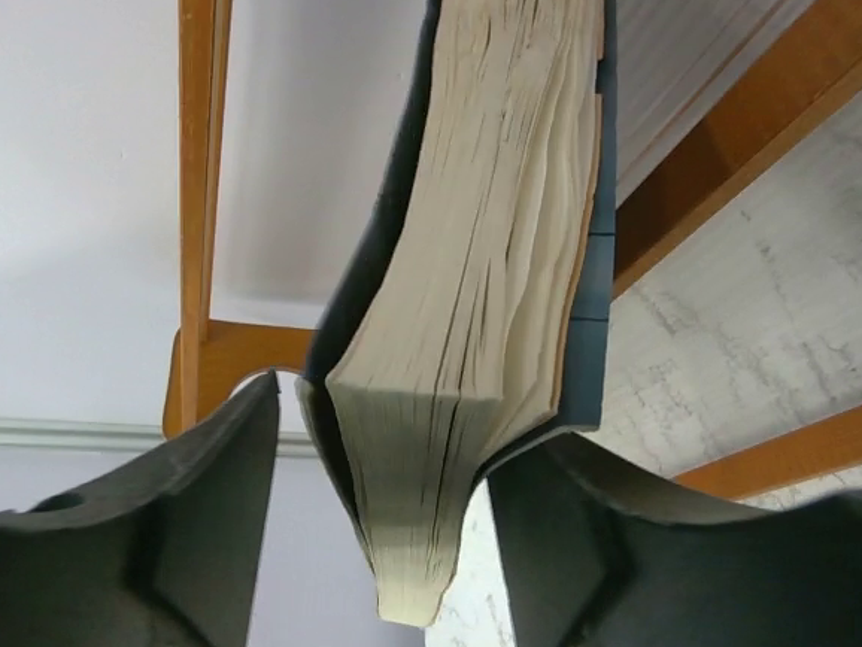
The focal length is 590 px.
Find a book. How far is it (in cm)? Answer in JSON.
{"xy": [440, 361], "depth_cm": 9.0}
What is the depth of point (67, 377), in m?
0.629
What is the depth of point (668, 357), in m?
0.368
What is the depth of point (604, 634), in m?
0.070
